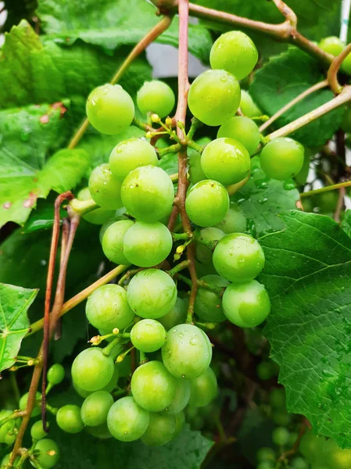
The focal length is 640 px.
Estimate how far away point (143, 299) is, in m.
0.15
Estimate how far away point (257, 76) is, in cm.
22.0
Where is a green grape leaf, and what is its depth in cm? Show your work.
Pixel: (291, 86)
Opposite edges: (270, 60), (328, 138)
Apparent size = sqrt((328 - 270)**2 + (138 - 60)**2) = 97 px
Physical size ~ 3.4 cm
Distance = focal length * physical size / apparent size = 640 * 3.4 / 97 = 22.4 cm
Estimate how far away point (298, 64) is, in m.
0.22
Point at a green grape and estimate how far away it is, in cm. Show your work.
Pixel: (214, 97)
Opposite edges: (203, 123), (225, 71)
Apparent size = sqrt((225 - 203)**2 + (123 - 71)**2) = 56 px
Physical size ~ 1.5 cm
Distance = focal length * physical size / apparent size = 640 * 1.5 / 56 = 17.1 cm
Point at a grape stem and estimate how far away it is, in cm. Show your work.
Pixel: (126, 66)
Opposite edges: (68, 147), (166, 16)
Apparent size = sqrt((166 - 68)**2 + (147 - 16)**2) = 164 px
Physical size ~ 5.3 cm
Distance = focal length * physical size / apparent size = 640 * 5.3 / 164 = 20.7 cm
